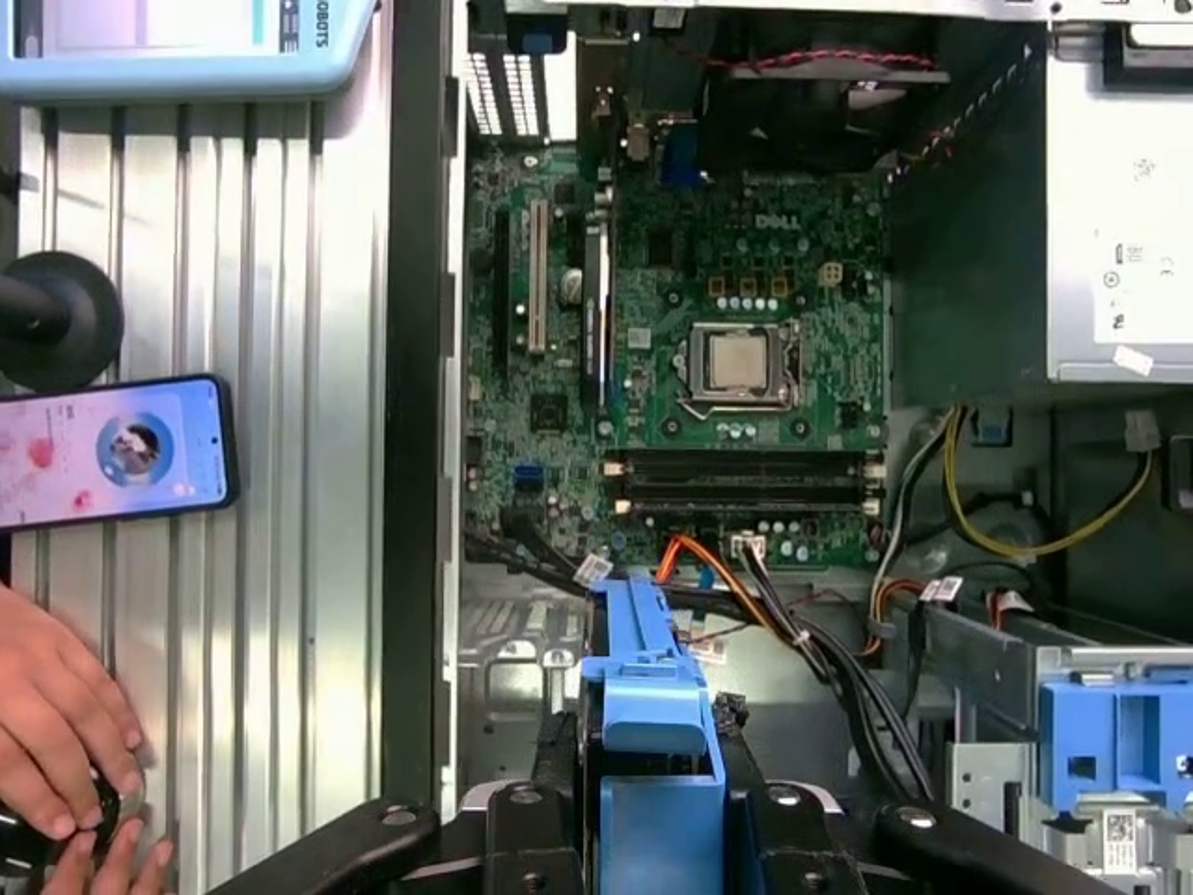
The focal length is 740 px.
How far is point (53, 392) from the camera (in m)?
0.426
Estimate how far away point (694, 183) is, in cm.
42.7
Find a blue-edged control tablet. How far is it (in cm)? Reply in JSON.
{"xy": [109, 51], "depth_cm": 41.6}
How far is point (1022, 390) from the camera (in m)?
0.327
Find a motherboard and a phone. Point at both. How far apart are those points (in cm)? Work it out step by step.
Motherboard: at (677, 344), depth ~ 42.9 cm
Phone: at (131, 448), depth ~ 42.5 cm
Gap across the image ~ 32.3 cm
Depth gap = 42.9 - 42.5 = 0.4 cm
Total distance = sqrt(gap across the image**2 + depth gap**2) = sqrt(32.3**2 + 0.4**2) = 32.3 cm
